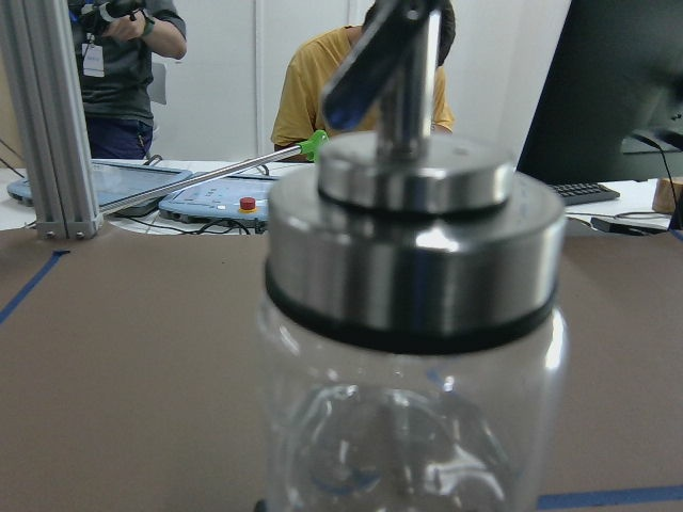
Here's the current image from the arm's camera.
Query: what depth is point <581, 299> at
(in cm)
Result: roughly 53.0 cm
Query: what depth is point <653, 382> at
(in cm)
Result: roughly 41.2 cm
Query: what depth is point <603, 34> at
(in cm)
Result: roughly 66.8 cm
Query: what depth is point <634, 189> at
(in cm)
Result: roughly 121.7 cm
